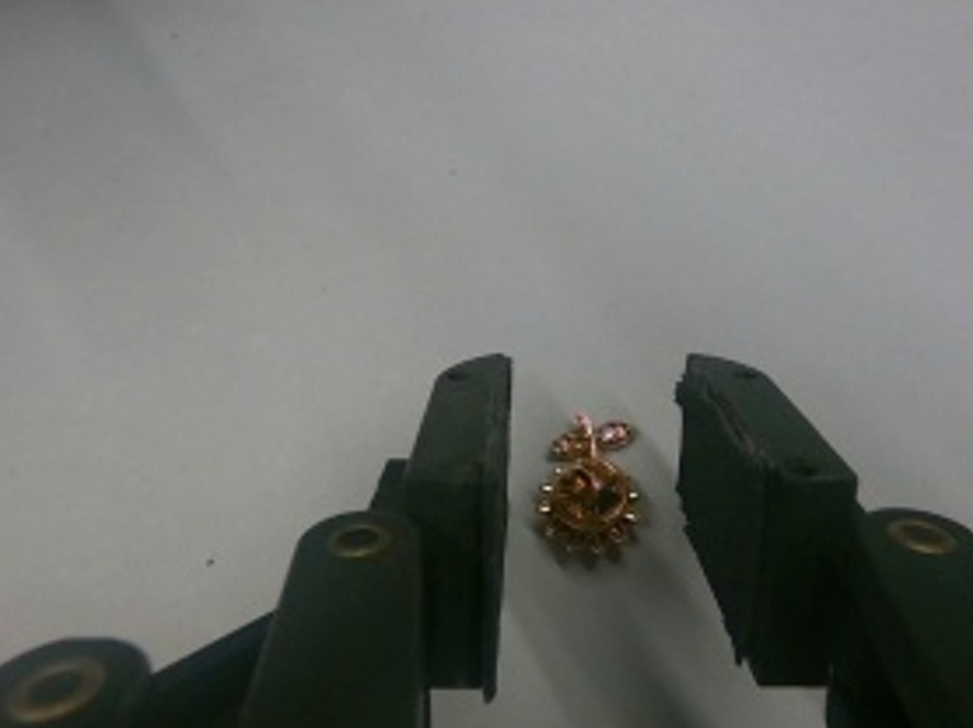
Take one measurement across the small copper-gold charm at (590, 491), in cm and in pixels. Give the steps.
Physical span ≈ 1.9 cm
Endpoints: (583, 549), (599, 424)
Span in pixels = sqrt((599 - 583)^2 + (549 - 424)^2) = 126 px
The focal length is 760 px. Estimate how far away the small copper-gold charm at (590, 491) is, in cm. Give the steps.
Depth = focal length * physical span / span in pixels = 760 * 1.9 / 126 = 11.5 cm
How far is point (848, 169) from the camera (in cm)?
13.7
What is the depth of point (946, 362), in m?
0.119
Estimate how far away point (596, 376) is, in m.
0.122
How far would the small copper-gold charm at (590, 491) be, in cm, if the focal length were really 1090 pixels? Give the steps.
Depth = focal length * physical span / span in pixels = 1090 * 1.9 / 126 = 16.4 cm
